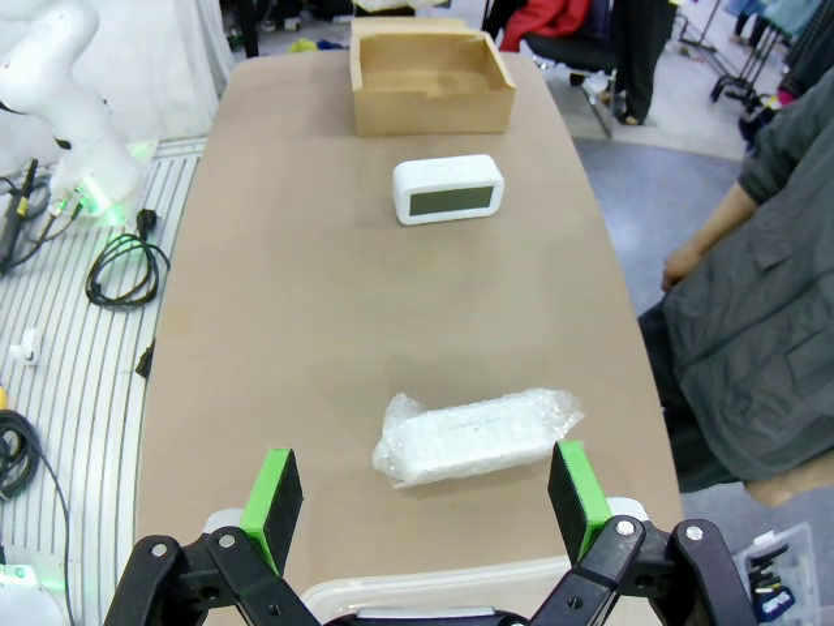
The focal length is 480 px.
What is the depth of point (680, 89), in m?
2.496
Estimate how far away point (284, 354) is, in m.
0.518
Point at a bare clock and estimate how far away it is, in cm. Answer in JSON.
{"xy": [450, 192], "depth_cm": 57.2}
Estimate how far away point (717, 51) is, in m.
2.849
